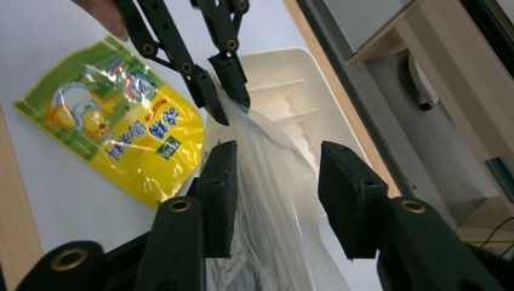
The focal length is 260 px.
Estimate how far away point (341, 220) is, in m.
0.082
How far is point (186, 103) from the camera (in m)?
0.375
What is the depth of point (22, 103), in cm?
29.3
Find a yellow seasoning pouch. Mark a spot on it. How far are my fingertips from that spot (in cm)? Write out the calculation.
Where the fingertips would meet: at (277, 160), depth ≈ 11.2 cm
Yellow seasoning pouch: at (101, 102), depth ≈ 31.8 cm
Forward = object depth − fingertip depth = 31.8 − 11.2 = 20.6 cm
Right of the fingertips ≈ -19.7 cm
Down from the fingertips ≈ -5.8 cm
Distance = √(forward² + right² + down²) = √(20.6² + (-19.7)² + (-5.8)²) = 29.1 cm
